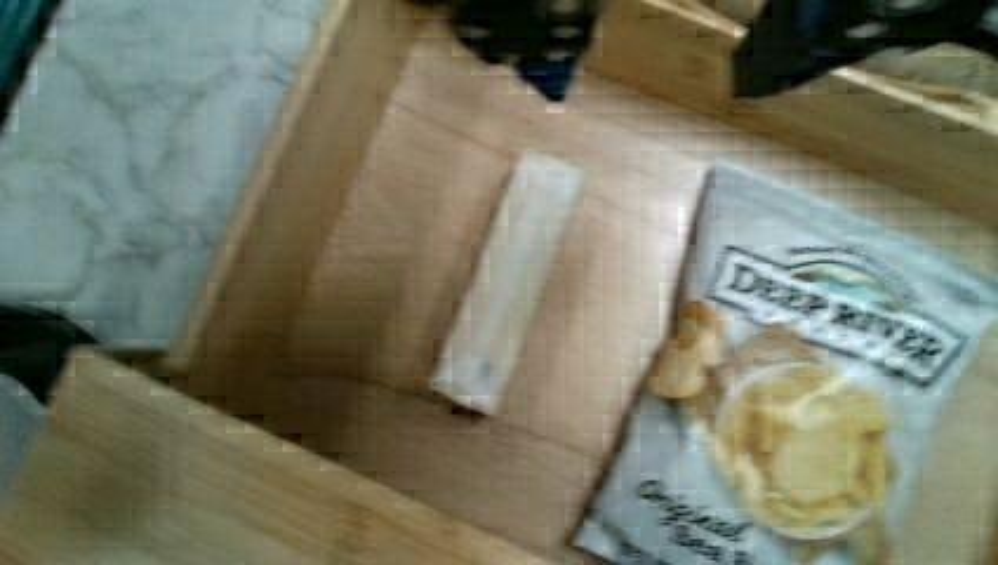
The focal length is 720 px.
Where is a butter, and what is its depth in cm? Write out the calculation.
Pixel: (509, 283)
Endpoints: (460, 406), (553, 159)
Apparent size = sqrt((553 - 460)^2 + (406 - 159)^2) = 264 px
True size: about 11.7 cm
Depth = focal length * true size / apparent size = 720 * 11.7 / 264 = 31.9 cm
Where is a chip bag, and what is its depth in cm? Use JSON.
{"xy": [801, 387], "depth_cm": 29.6}
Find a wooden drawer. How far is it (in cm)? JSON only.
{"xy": [351, 236], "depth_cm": 35.8}
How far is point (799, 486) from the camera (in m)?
0.290
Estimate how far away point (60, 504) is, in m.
0.253
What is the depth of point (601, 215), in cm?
35.2
